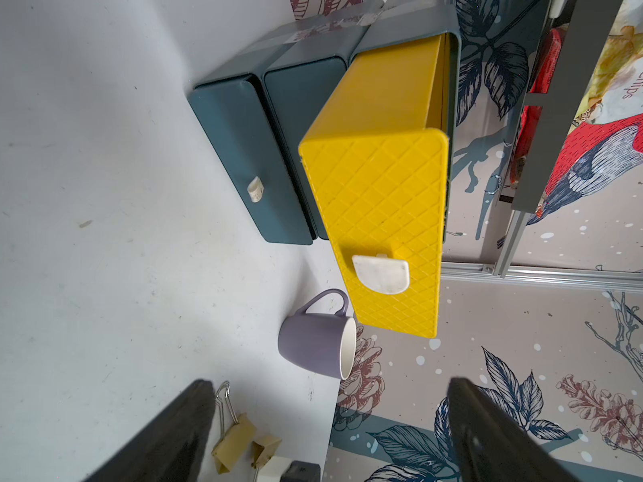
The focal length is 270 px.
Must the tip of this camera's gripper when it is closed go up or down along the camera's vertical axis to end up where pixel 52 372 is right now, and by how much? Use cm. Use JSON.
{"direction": "down", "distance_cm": 2.6}

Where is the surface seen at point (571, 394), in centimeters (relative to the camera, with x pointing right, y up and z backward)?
(58.5, -33.7, -61.6)

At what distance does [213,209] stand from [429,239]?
0.728ft

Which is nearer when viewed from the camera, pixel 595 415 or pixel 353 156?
pixel 353 156

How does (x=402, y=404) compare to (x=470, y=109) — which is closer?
(x=470, y=109)

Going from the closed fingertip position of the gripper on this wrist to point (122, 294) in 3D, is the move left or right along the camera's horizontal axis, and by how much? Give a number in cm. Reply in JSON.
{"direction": "left", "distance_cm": 15.1}

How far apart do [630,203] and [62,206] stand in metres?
0.924

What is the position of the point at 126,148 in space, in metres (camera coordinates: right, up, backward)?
(-0.144, 0.064, -0.205)

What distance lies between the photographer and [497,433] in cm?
6.8

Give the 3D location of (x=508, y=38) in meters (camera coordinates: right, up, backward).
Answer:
(0.306, 0.309, -0.423)

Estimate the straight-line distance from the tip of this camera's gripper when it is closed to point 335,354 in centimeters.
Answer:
28.5

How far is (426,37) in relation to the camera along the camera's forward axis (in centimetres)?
17.6

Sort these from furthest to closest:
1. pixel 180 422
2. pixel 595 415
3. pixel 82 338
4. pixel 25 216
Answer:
pixel 595 415, pixel 82 338, pixel 25 216, pixel 180 422

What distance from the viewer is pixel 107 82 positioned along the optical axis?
0.191m

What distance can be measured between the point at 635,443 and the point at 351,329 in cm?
67.3

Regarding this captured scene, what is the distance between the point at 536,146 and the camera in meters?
0.364

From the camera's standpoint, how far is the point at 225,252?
30.5cm

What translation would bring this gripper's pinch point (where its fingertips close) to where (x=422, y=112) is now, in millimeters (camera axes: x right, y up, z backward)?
(41, 101, -20)

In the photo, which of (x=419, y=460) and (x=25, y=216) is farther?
(x=419, y=460)

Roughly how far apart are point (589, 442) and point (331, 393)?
56.2 cm

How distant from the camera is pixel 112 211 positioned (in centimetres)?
19.8

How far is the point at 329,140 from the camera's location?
12.5cm

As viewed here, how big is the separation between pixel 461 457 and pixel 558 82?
39.6 cm

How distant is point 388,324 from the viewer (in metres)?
0.239

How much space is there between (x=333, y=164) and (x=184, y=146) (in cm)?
18.0

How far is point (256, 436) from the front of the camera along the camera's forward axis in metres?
0.375

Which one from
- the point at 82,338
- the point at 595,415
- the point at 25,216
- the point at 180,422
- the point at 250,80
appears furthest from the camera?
the point at 595,415
